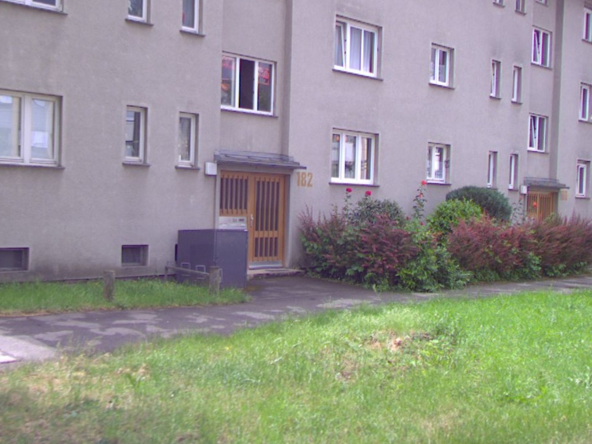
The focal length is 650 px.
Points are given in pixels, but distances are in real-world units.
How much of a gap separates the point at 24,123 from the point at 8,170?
0.86 m

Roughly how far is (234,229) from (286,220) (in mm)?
3124

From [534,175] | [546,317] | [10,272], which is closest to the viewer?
[546,317]

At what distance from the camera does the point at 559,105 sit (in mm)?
23105

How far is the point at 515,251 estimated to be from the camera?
15725mm

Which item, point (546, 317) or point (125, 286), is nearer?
point (546, 317)

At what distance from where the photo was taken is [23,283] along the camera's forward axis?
9628mm

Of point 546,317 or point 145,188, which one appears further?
point 145,188

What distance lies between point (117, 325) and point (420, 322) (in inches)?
135

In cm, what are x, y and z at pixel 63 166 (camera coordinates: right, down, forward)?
(-405, -93, 1081)

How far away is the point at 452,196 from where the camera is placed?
17.5 metres

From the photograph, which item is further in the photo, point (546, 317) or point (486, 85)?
point (486, 85)

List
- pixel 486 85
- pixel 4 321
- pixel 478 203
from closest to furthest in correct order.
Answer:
pixel 4 321 → pixel 478 203 → pixel 486 85

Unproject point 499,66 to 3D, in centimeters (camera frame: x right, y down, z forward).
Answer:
(592, -444, 2056)

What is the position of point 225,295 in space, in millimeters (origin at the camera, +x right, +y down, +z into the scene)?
(-1143, 1129, 10253)

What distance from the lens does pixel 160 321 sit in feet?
25.6

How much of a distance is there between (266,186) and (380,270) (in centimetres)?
344

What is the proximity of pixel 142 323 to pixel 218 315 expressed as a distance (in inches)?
45.3

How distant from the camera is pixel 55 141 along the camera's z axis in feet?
35.6

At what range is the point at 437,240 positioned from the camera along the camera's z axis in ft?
52.9

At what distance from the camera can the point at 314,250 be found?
1415cm

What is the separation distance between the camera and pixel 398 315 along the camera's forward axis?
286 inches

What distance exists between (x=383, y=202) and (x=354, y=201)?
2368 millimetres
